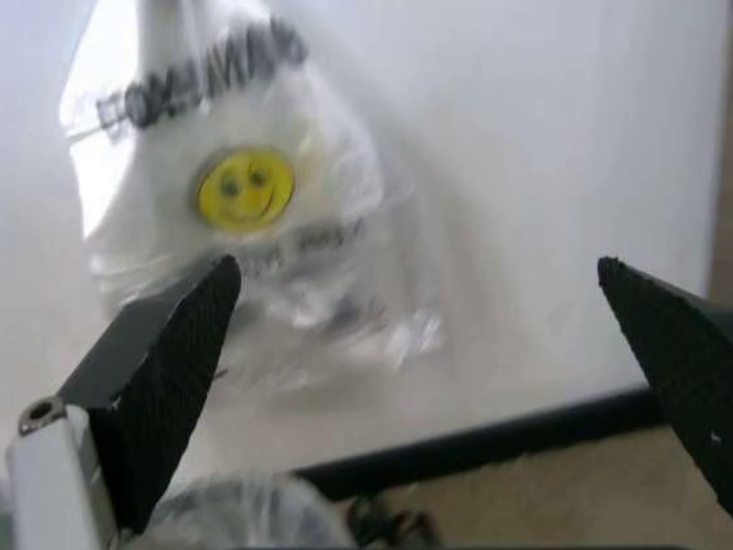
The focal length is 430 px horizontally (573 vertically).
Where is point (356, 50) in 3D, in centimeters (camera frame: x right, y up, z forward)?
(-0.9, 16.2, 40.8)

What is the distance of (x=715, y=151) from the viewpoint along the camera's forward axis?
0.438m

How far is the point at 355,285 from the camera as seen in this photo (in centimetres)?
40.6

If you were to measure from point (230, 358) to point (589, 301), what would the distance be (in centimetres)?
40.7

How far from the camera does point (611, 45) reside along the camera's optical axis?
40.4cm

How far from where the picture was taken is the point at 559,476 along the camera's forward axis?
0.535 m

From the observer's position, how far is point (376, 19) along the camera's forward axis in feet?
1.307

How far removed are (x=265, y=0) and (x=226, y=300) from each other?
1.097 ft

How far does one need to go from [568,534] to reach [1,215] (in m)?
0.689

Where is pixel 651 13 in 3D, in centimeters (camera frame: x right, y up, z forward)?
(27.2, 18.6, 39.5)

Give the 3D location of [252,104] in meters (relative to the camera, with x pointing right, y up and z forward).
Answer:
(-0.102, 0.114, 0.380)

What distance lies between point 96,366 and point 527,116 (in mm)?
430

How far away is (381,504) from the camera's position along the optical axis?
0.575 m

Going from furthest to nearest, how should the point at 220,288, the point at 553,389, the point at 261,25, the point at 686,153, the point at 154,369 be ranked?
the point at 553,389 → the point at 686,153 → the point at 261,25 → the point at 220,288 → the point at 154,369

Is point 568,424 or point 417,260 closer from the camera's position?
point 417,260

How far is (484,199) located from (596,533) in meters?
0.310

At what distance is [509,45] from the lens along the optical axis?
15.95 inches

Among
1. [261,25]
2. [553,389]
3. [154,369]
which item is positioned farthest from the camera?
[553,389]

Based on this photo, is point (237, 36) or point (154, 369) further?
point (237, 36)

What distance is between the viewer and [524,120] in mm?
428

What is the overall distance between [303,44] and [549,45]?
0.234 m

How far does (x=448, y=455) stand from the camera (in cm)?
56.6

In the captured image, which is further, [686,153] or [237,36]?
[686,153]
